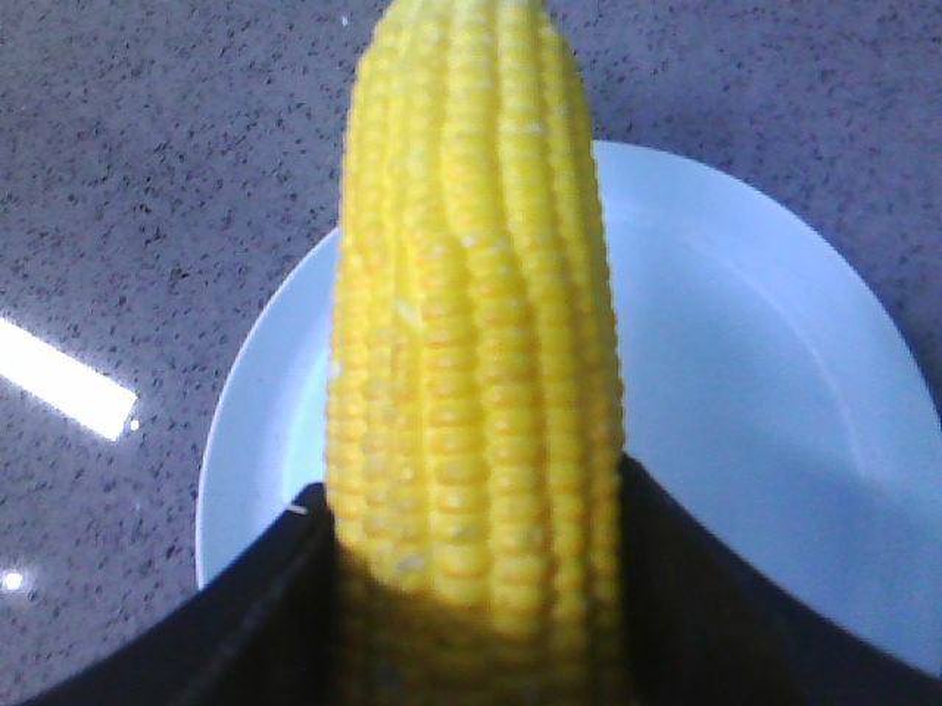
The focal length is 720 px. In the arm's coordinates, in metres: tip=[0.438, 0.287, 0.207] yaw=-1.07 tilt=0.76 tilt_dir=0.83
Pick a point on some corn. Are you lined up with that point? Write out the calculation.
Corn: pixel (471, 339)
Going straight down, the gripper lands at: (484, 534)
Error right in the image ≈ 0.008 m
Error up in the image ≈ 0.022 m
Image right, in the arm's axes = (cos(yaw), sin(yaw)) = (cos(-1.07), sin(-1.07)) = (0.480, -0.877)
Image up, in the arm's axes = (-sin(yaw), cos(yaw)) = (0.877, 0.480)
Move = error right · image right + error up · image up = 0.008 · (0.480, -0.877) + 0.022 · (0.877, 0.480) = (0.023, 0.004) m
Goal = tip + move = (0.438, 0.287) + (0.023, 0.004) = (0.461, 0.291) m
Distance to move = √(0.023² + 0.004²) = 0.023 m
Lined up (within 0.02 m)? 0.023 ≥ 0.02, so no
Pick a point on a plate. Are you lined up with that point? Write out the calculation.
Plate: pixel (766, 399)
Going straight down, the gripper lands at: (484, 534)
Error right in the image ≈ 0.051 m
Error up in the image ≈ 0.037 m
Image right, in the arm's axes = (cos(yaw), sin(yaw)) = (cos(-1.07), sin(-1.07)) = (0.480, -0.877)
Image up, in the arm's axes = (-sin(yaw), cos(yaw)) = (0.877, 0.480)
Move = error right · image right + error up · image up = 0.051 · (0.480, -0.877) + 0.037 · (0.877, 0.480) = (0.057, -0.027) m
Goal = tip + move = (0.438, 0.287) + (0.057, -0.027) = (0.495, 0.260) m
Distance to move = √(0.057² + (-0.027)²) = 0.063 m
Lined up (within 0.02 m)? 0.063 ≥ 0.02, so no
